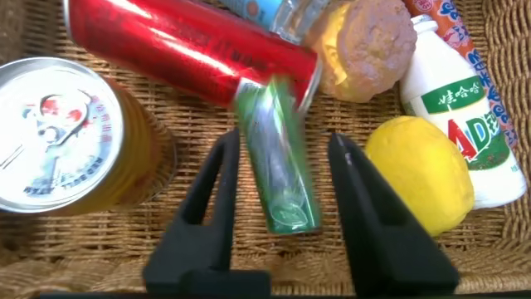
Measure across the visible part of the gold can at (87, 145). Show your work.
Real size ≈ 6.0 cm
Edge pixels: (87, 68), (87, 213)
Size in the image = 213 − 68 = 145 px
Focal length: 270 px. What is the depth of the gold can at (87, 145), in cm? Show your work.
Depth = focal length × real size / size in the image = 270 × 6.0 / 145 = 11.2 cm
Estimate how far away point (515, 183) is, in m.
0.18
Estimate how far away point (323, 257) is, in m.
0.20
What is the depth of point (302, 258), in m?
0.19
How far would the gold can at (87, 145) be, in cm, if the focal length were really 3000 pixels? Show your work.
Depth = focal length × real size / size in the image = 3000 × 6.0 / 145 = 124.1 cm
